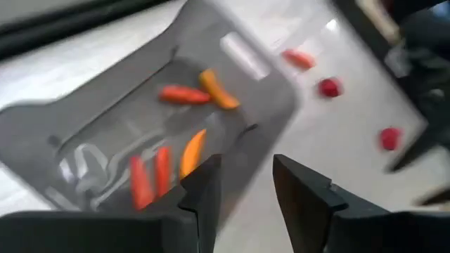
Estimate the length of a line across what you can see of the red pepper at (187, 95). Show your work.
True size ≈ 5.4 cm
Edges: (161, 91), (209, 99)
Apparent size = sqrt((209 - 161)^2 + (99 - 91)^2) = 49 px
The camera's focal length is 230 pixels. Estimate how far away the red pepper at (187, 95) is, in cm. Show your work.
Distance = focal length * true size / apparent size = 230 * 5.4 / 49 = 25.3 cm
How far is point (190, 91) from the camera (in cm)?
25.6
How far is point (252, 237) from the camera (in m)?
0.238
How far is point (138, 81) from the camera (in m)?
0.231
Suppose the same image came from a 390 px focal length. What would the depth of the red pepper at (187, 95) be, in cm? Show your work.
Distance = focal length * true size / apparent size = 390 * 5.4 / 49 = 43.0 cm
